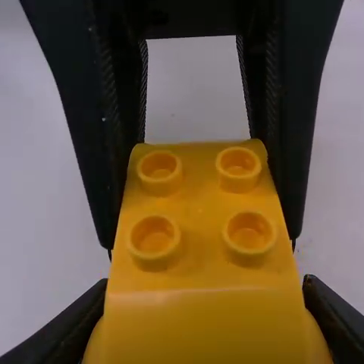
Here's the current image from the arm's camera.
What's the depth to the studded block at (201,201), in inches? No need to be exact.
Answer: about 3 in
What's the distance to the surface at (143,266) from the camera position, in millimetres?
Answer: about 55 mm
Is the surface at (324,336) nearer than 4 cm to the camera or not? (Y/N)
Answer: N
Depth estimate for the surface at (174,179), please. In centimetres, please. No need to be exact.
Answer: about 7 cm
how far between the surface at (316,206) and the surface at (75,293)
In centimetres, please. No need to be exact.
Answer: about 10 cm
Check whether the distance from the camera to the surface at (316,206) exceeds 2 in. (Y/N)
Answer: Y
